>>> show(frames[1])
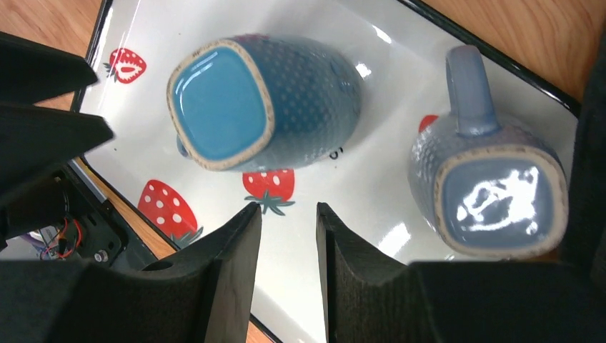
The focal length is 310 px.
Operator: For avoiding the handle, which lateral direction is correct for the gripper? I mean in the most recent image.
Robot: left
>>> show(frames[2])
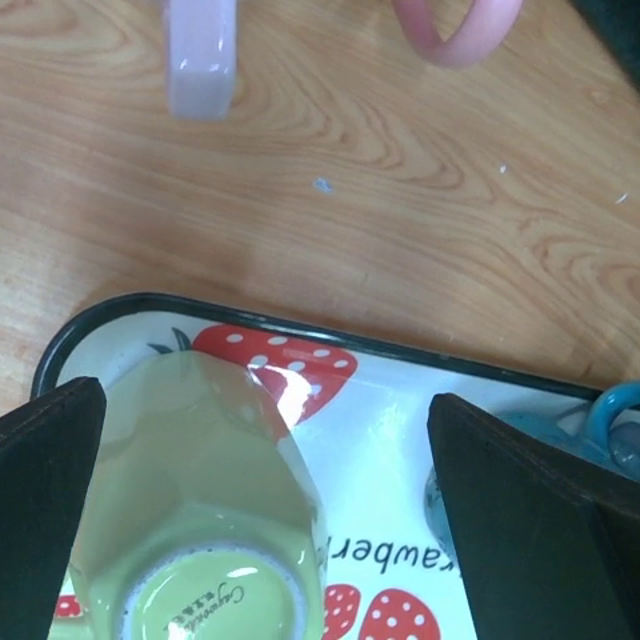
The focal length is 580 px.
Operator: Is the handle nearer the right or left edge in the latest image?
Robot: left
